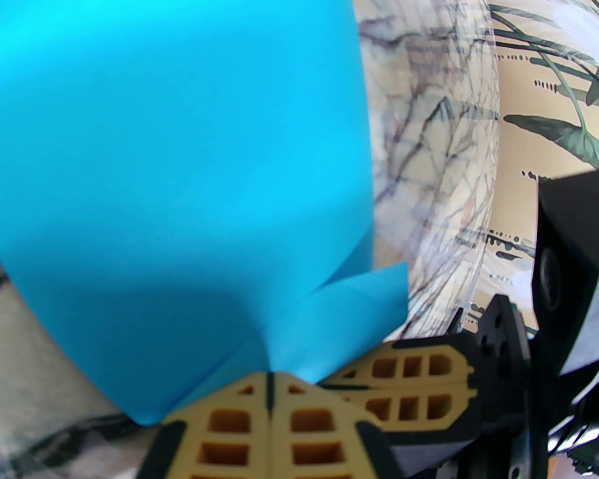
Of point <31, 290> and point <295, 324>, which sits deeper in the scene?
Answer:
point <295, 324>
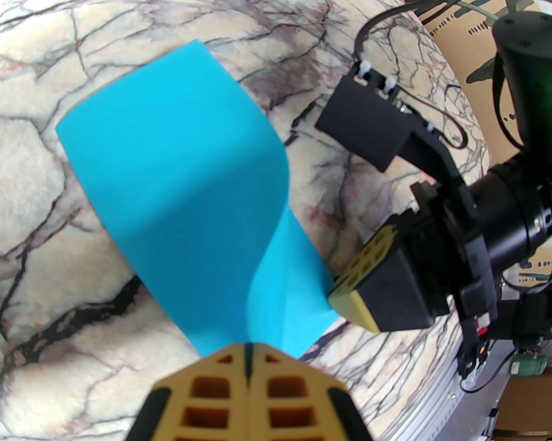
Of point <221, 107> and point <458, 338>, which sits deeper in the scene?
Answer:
point <458, 338>
